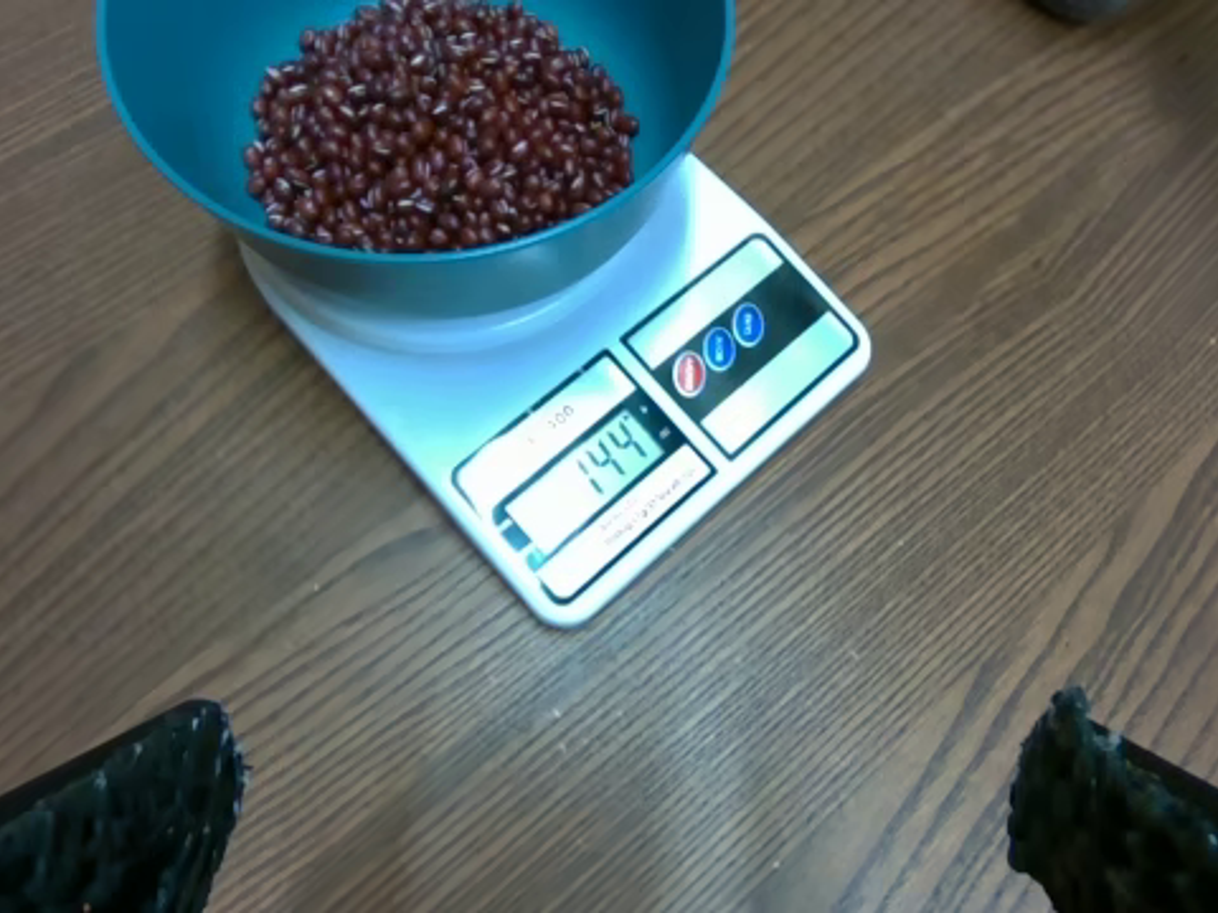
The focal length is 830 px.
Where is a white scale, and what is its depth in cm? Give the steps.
Pixel: (584, 409)
Opposite edges: (398, 451), (716, 179)
Apparent size = sqrt((716 - 398)^2 + (451 - 179)^2) = 418 px
Physical size: about 15.0 cm
Depth = focal length * physical size / apparent size = 830 * 15.0 / 418 = 29.8 cm
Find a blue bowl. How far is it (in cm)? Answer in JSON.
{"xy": [186, 49], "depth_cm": 24.0}
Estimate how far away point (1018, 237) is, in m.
0.331
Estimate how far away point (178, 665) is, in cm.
25.4
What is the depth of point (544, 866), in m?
0.243
